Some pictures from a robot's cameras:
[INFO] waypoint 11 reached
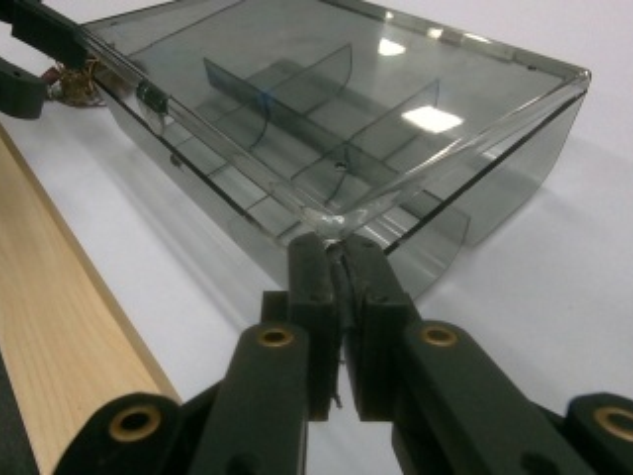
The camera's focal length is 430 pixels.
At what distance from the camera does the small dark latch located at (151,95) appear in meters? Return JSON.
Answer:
{"estimate_m": 0.177}
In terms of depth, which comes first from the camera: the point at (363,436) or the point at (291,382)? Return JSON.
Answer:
{"estimate": "point at (291,382)"}
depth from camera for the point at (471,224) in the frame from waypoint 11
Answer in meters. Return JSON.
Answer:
{"estimate_m": 0.156}
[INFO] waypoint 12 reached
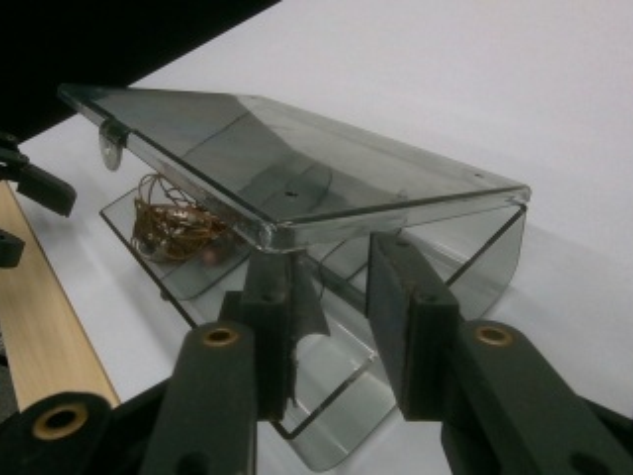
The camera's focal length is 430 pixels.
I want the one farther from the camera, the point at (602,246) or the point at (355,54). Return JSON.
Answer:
{"estimate": "point at (355,54)"}
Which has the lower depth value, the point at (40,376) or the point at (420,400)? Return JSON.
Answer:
{"estimate": "point at (420,400)"}
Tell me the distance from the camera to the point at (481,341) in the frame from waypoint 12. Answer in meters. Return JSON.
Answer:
{"estimate_m": 0.070}
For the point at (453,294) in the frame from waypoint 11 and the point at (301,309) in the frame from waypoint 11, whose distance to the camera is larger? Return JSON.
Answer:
{"estimate": "point at (453,294) in the frame from waypoint 11"}
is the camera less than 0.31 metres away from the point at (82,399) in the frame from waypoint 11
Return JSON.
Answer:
{"estimate": true}
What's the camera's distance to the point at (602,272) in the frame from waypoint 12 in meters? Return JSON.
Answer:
{"estimate_m": 0.194}
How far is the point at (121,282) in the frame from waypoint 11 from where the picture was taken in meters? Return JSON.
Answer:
{"estimate_m": 0.180}
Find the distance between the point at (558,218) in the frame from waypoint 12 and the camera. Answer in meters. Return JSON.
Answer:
{"estimate_m": 0.219}
